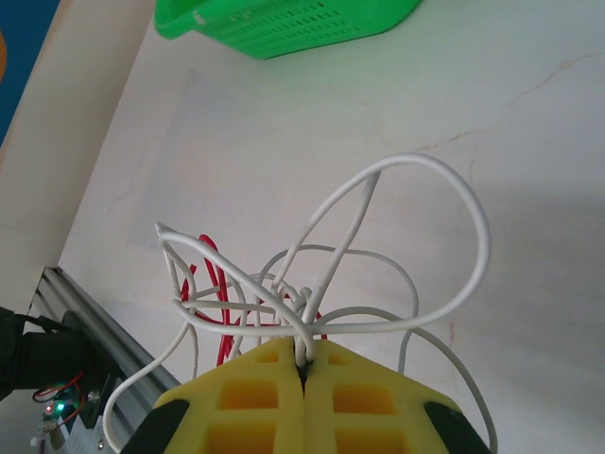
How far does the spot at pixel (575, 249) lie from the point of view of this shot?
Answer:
Somewhere near 16.0 cm.
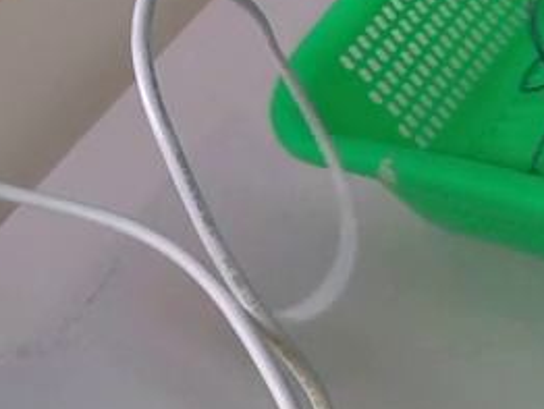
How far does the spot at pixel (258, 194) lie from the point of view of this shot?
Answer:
Somewhere near 52.0 cm.
